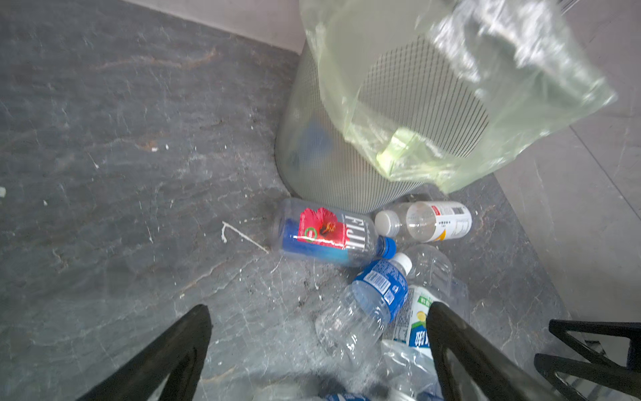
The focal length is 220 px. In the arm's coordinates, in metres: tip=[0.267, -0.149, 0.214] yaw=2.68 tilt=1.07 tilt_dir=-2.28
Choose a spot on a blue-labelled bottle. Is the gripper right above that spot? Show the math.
Blue-labelled bottle: at (330, 234)
Where the gripper would land: (247, 332)
Offset right in the image ~ 0.072 m
Offset up in the image ~ 0.095 m
Image right, in the arm's axes = (cos(yaw), sin(yaw)) = (cos(2.68), sin(2.68)) = (-0.895, 0.445)
Image up, in the arm's axes = (-sin(yaw), cos(yaw)) = (-0.445, -0.895)
Move = offset right * image right + offset up * image up = 0.072 * (-0.895, 0.445) + 0.095 * (-0.445, -0.895) = (-0.107, -0.053) m
Target = tip + move = (0.267, -0.149) + (-0.107, -0.053) = (0.160, -0.202) m
Distance to move = sqrt((-0.107)**2 + (-0.053)**2) = 0.119 m
Lined up (within 0.02 m)? 0.119 >= 0.02, so no
